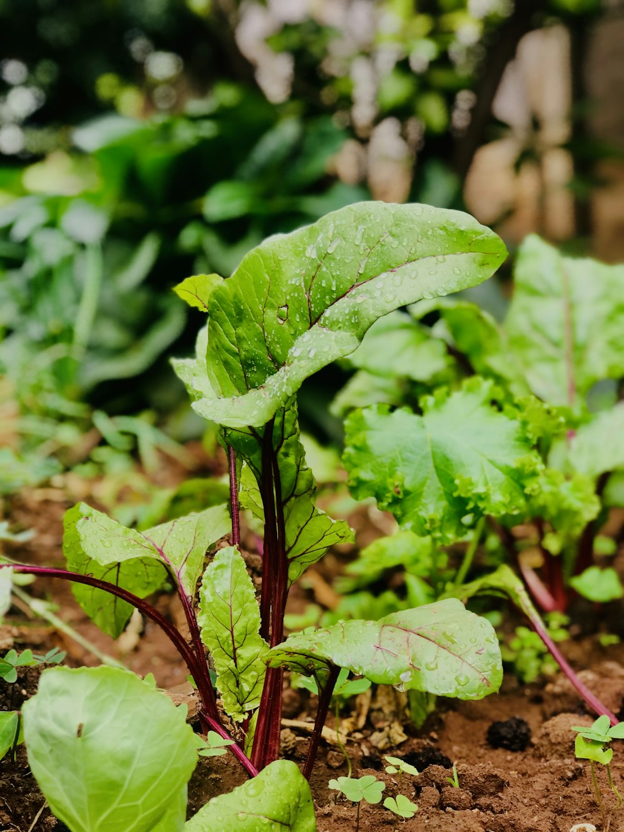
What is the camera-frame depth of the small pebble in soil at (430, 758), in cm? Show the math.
Edge pixels: (405, 762), (447, 756)
Actual size parallel to the image plane ~ 2.0 cm
Apparent size = sqrt((447 - 405)**2 + (762 - 756)**2) = 42 px
Focal length ~ 1160 px
Depth = focal length * actual size / apparent size = 1160 * 2.0 / 42 = 55.2 cm
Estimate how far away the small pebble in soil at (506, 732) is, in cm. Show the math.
Edge pixels: (486, 734), (531, 734)
Actual size parallel to the image plane ~ 2.2 cm
Apparent size = 531 - 486 = 45 px
Depth = focal length * actual size / apparent size = 1160 * 2.2 / 45 = 56.7 cm
